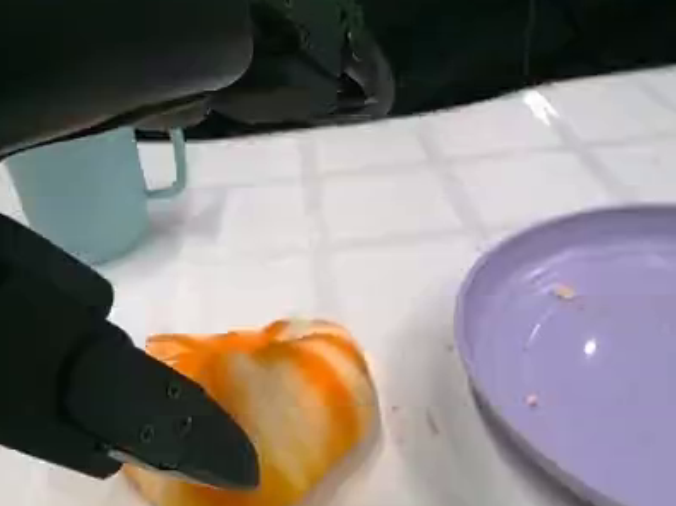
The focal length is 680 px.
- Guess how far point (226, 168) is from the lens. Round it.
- The camera is 50 cm from point (226, 168).
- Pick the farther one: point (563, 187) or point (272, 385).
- point (563, 187)
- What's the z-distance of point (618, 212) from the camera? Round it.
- Around 35 cm.
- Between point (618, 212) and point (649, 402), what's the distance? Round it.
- I'd say 11 cm.
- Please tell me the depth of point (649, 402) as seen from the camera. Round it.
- 27 cm or so.
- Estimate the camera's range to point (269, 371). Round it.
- About 24 cm from the camera.
